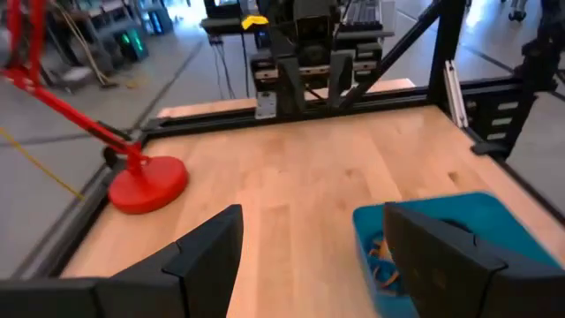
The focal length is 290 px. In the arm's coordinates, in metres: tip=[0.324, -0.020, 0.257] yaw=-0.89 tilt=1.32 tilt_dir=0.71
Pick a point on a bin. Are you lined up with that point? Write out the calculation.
Bin: at (503, 223)
Going straight down, the gripper lands: below the picture
Error right in the picture ≈ 0.229 m
Error up in the picture ≈ 0.158 m
Picture right, in the arm's axes = (cos(yaw), sin(yaw)) = (cos(-0.89), sin(-0.89)) = (0.629, -0.777)
Picture up, in the arm's axes = (-sin(yaw), cos(yaw)) = (0.777, 0.629)
Move = error right × picture right + error up × picture up = 0.229 × (0.629, -0.777) + 0.158 × (0.777, 0.629) = (0.267, -0.079) m
Target = tip + move = (0.324, -0.020) + (0.267, -0.079) = (0.591, -0.099) m
Distance to move = √(0.267² + (-0.079)²) = 0.278 m
Lined up (within 0.02 m)? 0.278 ≥ 0.02, so no
